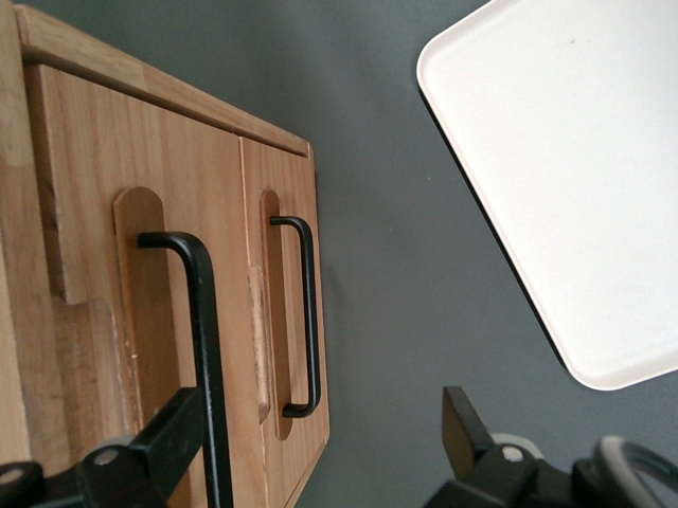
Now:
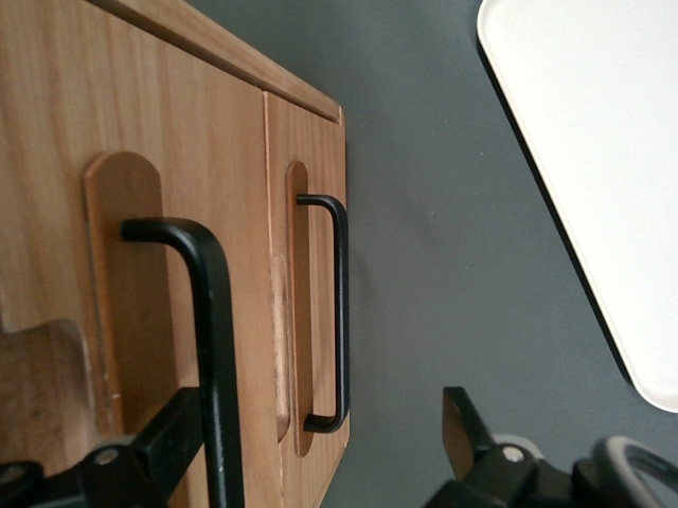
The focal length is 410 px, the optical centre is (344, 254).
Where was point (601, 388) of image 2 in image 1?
[543, 375]
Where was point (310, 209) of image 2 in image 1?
[282, 228]
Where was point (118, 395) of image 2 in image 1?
[135, 355]
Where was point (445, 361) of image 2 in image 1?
[410, 359]
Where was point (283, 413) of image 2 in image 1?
[264, 401]
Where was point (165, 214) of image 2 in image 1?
[166, 229]
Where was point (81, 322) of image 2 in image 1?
[111, 302]
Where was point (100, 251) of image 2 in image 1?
[123, 254]
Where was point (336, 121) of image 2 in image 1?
[304, 155]
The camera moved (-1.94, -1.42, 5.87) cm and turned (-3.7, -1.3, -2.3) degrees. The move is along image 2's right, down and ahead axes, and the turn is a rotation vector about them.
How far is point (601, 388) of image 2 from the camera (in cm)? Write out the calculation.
Same point in image 1: (543, 375)
Lens distortion: small
With the camera's turn undone = (543, 375) rotated by (3.7, 1.3, 2.3) degrees = (547, 356)
Parallax in x = 547 − 601 = -54 px
Pixels from centre = 547 − 344 = 203 px
Depth = (focal length × move right − pixels from centre × move ahead) / parallax = (410 × (-1.94) − 203 × 5.87) / (-54) = (-795.4 − 1191.61) / (-54) = -1987.01 / (-54) = 36.8 cm
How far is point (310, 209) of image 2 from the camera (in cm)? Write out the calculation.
Same point in image 1: (282, 228)
Lens distortion: small
With the camera's turn undone = (282, 228) rotated by (3.7, 1.3, 2.3) degrees = (293, 199)
Parallax in x = 293 − 310 = -17 px
Pixels from centre = 293 − 344 = -51 px
Depth = (focal length × move right − pixels from centre × move ahead) / parallax = (410 × (-1.94) − (-51) × 5.87) / (-17) = (-795.4 − (-299.37)) / (-17) = -496.03 / (-17) = 29.2 cm
